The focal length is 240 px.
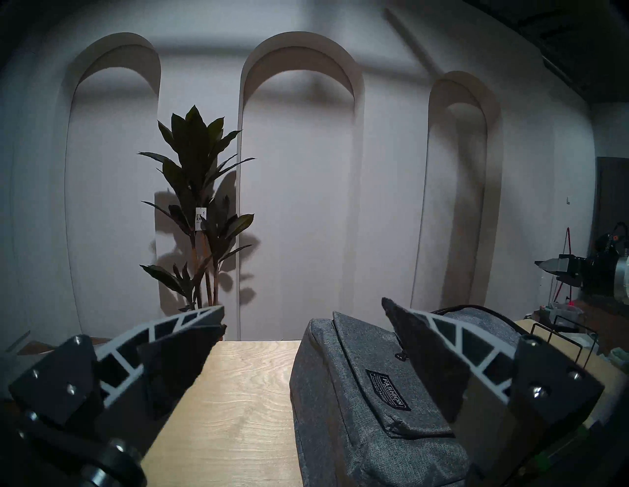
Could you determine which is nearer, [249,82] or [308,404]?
[308,404]

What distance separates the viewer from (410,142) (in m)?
1.591

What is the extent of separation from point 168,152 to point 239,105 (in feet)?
1.719

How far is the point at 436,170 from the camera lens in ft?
6.136

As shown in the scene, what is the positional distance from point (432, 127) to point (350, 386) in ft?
7.002

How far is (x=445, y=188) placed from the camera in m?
1.909

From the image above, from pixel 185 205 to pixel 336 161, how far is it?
3.466 ft

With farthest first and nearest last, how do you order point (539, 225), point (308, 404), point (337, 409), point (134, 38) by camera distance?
point (539, 225) > point (134, 38) > point (308, 404) > point (337, 409)

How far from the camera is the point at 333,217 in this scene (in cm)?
177.1

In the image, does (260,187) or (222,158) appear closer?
(222,158)

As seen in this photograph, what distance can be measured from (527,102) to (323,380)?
9.507ft

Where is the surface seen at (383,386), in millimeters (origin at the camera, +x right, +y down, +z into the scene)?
(74, 147, 228)

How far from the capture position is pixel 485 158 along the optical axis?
1941 millimetres

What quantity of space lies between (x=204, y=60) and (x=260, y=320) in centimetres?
179.9

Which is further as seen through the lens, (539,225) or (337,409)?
(539,225)

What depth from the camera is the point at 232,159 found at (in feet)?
4.647

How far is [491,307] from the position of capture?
6.453ft

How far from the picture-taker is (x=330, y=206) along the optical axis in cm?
175.5

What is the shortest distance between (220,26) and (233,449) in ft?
6.381

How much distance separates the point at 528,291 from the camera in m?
2.055

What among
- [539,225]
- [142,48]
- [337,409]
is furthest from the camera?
[539,225]

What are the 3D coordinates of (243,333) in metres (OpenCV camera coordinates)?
(-0.514, 0.700, 1.792)

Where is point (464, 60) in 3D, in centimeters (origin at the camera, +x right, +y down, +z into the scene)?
(122.4, -144.5, 157.5)
